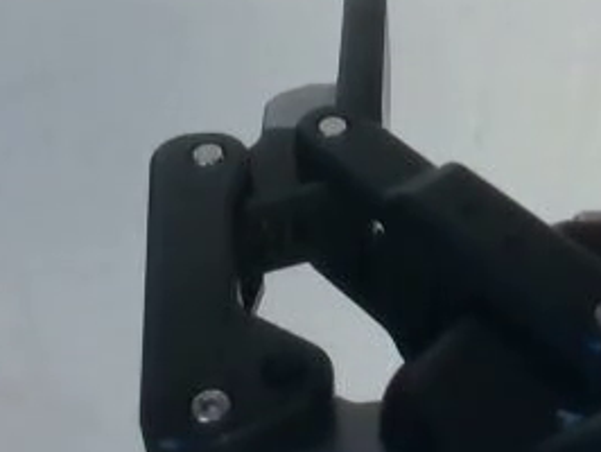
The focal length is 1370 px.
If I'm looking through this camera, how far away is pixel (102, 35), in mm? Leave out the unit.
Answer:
540
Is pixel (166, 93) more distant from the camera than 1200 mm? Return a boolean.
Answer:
False
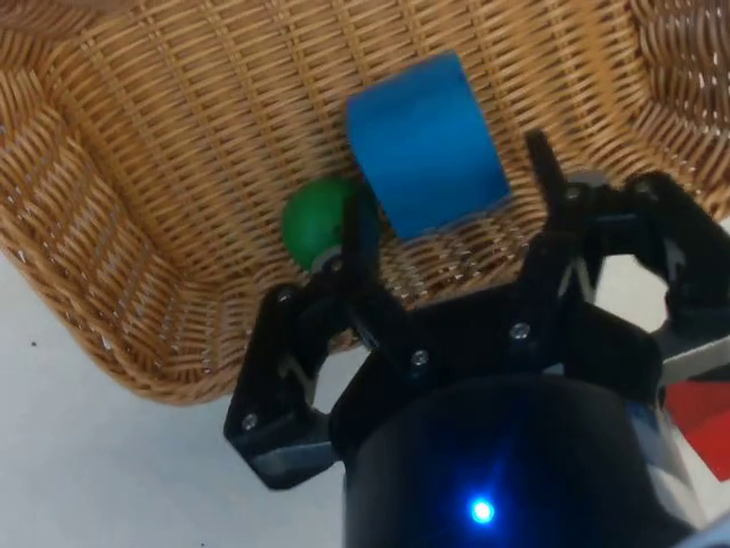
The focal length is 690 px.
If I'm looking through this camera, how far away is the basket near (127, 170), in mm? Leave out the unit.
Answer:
316
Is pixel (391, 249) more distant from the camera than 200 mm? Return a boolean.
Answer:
True
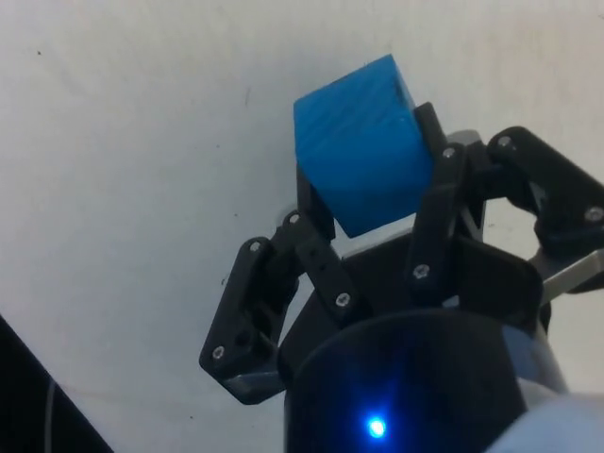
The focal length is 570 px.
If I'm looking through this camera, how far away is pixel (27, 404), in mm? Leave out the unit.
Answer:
636
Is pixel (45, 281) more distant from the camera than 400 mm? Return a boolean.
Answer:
True
